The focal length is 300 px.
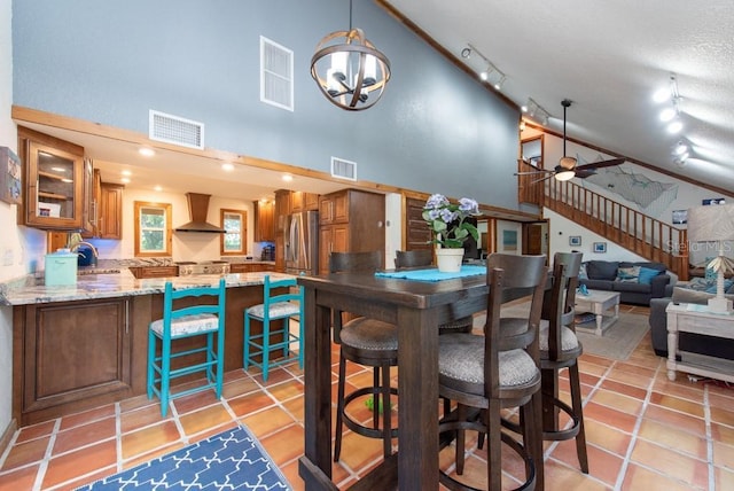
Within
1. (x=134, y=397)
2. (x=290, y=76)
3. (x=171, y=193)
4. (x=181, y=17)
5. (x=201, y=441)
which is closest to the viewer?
(x=201, y=441)

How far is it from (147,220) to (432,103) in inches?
249

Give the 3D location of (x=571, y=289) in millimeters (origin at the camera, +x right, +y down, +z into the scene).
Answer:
(1228, 265, 1826)

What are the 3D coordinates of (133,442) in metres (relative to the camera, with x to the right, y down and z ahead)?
(-1.46, 1.23, 1.91)

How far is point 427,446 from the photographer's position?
1.04m

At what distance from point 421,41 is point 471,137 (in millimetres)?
2092

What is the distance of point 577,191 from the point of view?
8.50m

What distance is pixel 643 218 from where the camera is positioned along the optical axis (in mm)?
7492

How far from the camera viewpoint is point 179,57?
2906 mm

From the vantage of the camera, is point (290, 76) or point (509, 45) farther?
point (509, 45)

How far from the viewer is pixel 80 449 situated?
185 centimetres

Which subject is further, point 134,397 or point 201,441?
point 134,397

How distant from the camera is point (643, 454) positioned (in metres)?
1.78

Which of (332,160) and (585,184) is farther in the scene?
(585,184)

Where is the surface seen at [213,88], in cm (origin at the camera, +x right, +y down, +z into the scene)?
(-156, -159, 310)

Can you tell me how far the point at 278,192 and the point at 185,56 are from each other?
3272mm

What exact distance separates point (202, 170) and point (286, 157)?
38.0 inches

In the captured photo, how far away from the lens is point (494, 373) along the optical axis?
43.9 inches

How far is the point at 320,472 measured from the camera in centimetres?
140

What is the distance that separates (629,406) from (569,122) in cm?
667

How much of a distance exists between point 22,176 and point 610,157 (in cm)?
1101

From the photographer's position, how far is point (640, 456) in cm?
178

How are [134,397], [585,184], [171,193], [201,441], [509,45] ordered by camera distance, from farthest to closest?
1. [585,184]
2. [171,193]
3. [509,45]
4. [134,397]
5. [201,441]
